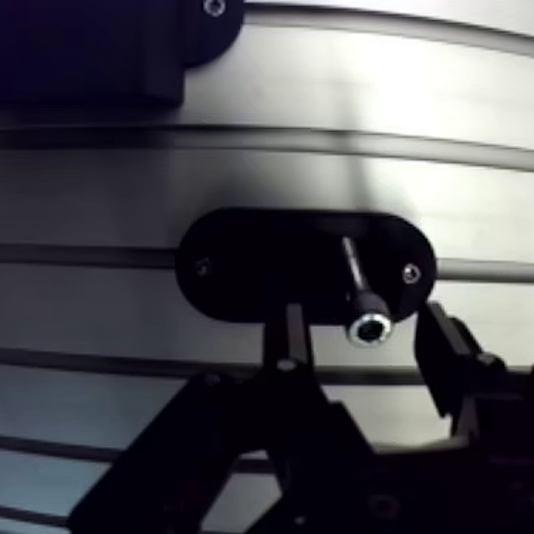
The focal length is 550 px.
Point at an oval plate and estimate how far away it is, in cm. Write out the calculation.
Location: (244, 263)
Opposite edges: (176, 263), (434, 270)
Span in pixels = sqrt((434 - 176)^2 + (270 - 263)^2) = 258 px
Real span: about 10.3 cm
Depth = focal length * real span / span in pixels = 550 * 10.3 / 258 = 22.0 cm
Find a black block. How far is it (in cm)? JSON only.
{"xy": [51, 58], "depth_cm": 13.3}
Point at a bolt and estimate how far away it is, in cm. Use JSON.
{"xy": [360, 296], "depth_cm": 17.8}
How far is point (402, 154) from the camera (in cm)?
21.4
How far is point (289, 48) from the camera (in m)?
0.20
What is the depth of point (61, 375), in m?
0.24
